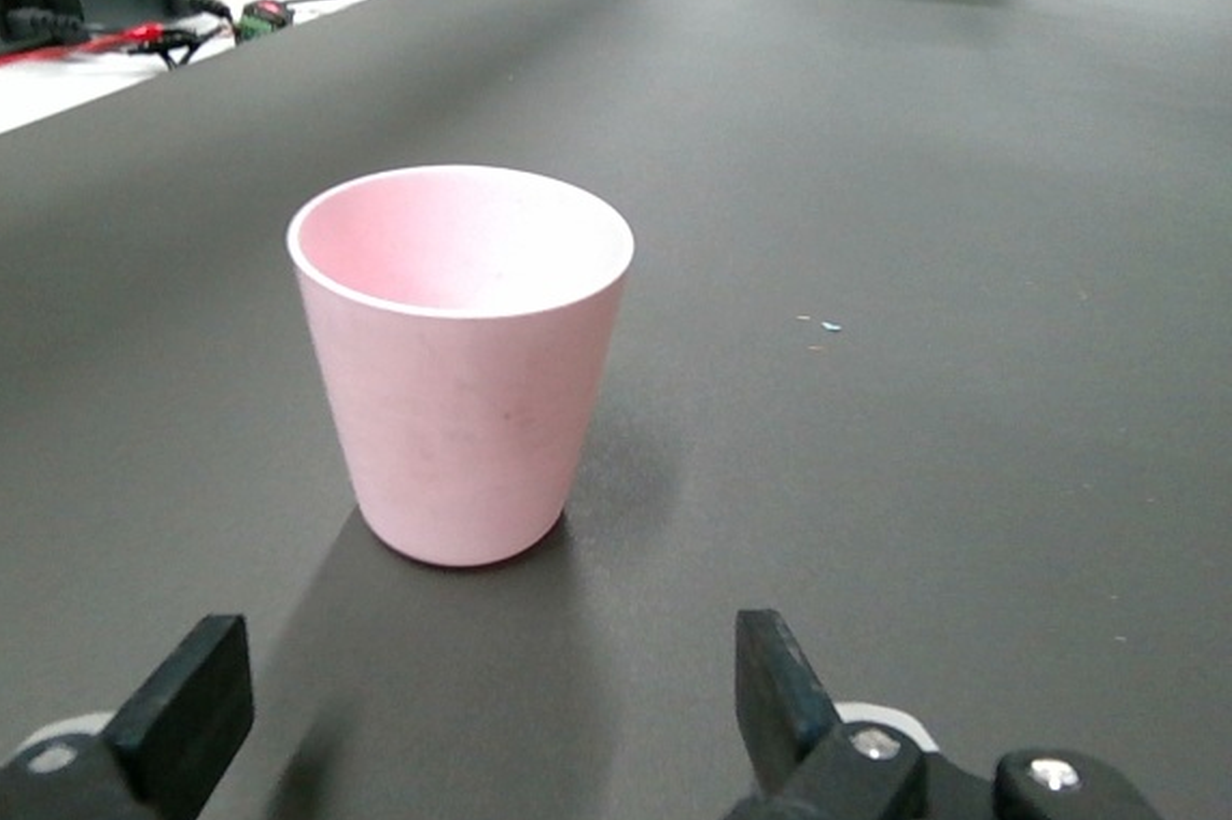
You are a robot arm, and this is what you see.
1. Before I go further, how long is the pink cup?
0.099 m
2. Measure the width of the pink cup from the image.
0.066 m
